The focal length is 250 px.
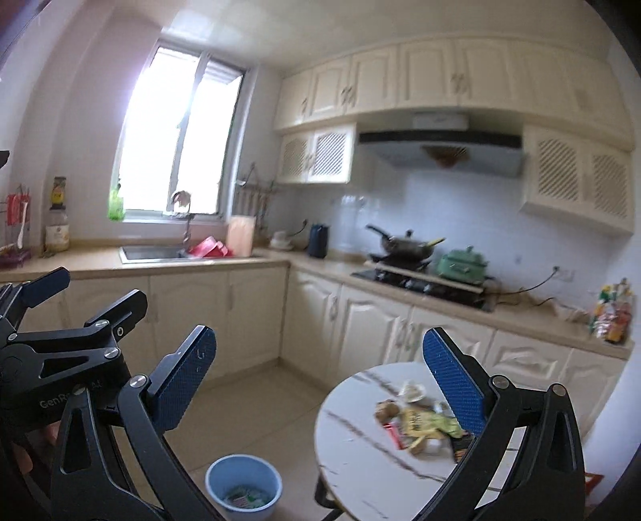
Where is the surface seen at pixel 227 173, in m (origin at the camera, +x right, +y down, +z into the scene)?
(-0.699, -0.654, 1.775)

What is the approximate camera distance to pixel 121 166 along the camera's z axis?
122.4 centimetres

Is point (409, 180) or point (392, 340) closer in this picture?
point (392, 340)

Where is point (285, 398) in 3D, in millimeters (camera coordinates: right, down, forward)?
(-195, 879, 1360)

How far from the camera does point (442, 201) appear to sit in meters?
1.46

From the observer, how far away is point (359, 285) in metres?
1.23

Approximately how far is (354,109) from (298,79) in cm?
78.9

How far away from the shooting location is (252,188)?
6.104 ft

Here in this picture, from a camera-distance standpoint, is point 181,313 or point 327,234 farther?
point 327,234

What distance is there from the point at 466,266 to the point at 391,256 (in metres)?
0.42

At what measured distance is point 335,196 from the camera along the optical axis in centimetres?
199.3

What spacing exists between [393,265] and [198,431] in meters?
1.35

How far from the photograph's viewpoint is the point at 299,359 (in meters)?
1.53

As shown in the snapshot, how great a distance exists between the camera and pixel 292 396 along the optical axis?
1.38 meters

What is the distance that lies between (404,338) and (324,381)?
636mm

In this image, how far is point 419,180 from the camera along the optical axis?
5.088ft

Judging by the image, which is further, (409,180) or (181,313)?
(409,180)

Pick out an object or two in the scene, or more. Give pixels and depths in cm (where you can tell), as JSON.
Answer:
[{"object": "round bench", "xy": [352, 436], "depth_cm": 35.1}, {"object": "blue bin", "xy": [243, 485]}]
